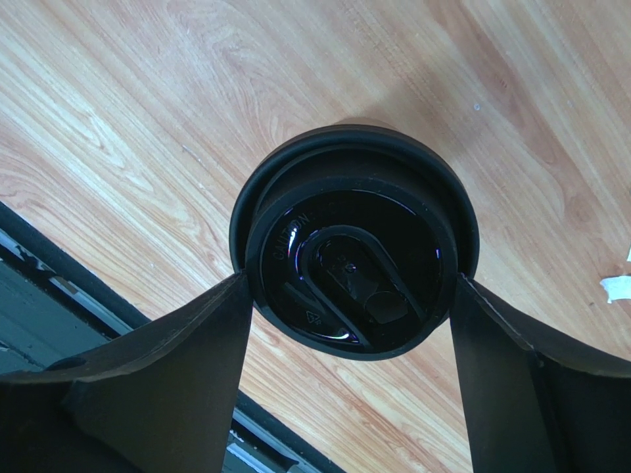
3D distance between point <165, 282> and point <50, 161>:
4 inches
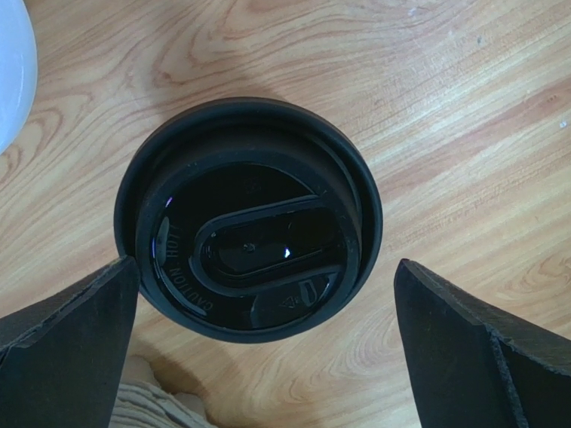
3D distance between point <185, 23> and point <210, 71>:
1 inch
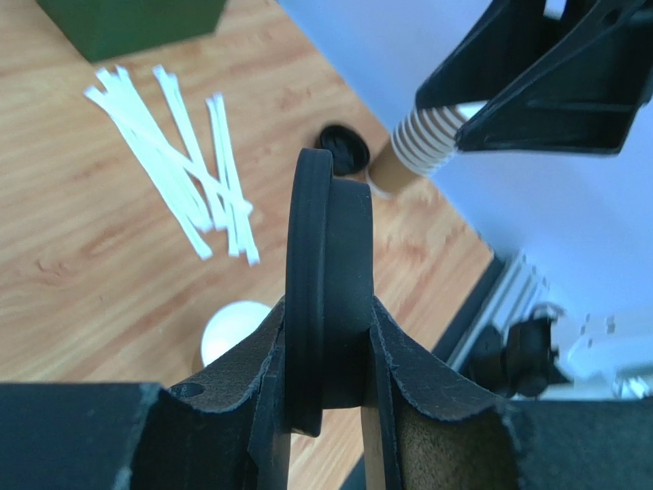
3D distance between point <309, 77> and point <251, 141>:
8 inches
